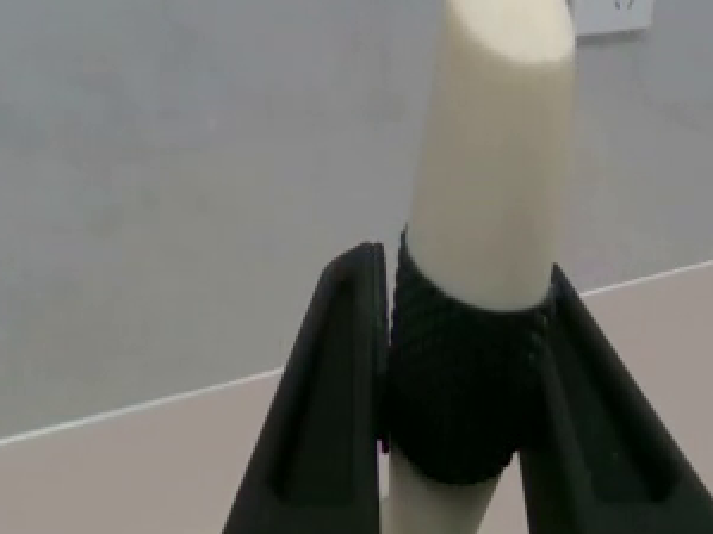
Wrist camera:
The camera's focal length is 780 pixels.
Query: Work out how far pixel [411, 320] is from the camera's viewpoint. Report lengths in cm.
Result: 9.6 centimeters
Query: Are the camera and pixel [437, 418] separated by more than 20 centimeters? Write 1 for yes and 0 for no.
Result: 0
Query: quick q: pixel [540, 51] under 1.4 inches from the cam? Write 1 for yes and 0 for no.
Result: 0
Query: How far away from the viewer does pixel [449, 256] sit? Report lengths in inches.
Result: 3.6 inches
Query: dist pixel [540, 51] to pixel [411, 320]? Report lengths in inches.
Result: 1.4 inches
